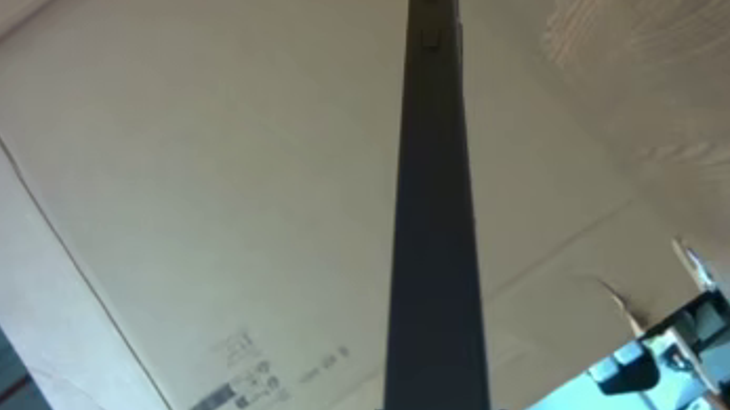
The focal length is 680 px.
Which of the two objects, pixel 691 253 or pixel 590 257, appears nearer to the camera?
pixel 691 253

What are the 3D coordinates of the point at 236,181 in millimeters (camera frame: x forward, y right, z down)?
(900, -160, -30)

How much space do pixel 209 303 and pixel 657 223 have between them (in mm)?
581

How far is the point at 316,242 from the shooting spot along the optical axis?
2.898ft

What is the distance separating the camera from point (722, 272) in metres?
0.69

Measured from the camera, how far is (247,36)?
2.937ft

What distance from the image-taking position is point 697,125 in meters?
0.45

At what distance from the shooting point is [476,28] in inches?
33.36

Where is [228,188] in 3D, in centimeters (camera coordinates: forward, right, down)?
(90.2, -17.1, -2.2)

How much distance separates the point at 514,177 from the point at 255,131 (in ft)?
1.10

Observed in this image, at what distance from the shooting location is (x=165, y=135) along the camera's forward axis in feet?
3.00

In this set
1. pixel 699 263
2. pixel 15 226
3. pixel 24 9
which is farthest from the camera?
pixel 15 226

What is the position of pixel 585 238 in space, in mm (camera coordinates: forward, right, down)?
(838, 281, 43)

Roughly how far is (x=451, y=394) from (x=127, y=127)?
0.92m

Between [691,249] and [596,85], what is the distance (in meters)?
0.25

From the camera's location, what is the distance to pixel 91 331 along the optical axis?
36.85 inches

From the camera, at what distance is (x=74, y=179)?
0.94m

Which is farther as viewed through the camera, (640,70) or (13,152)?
(13,152)

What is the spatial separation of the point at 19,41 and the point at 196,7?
236mm

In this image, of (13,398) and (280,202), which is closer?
(280,202)

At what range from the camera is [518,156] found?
84.4 cm

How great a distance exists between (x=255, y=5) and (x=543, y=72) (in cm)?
37.6

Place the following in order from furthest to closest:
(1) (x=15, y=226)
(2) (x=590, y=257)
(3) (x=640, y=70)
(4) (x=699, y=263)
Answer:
(1) (x=15, y=226) → (2) (x=590, y=257) → (4) (x=699, y=263) → (3) (x=640, y=70)
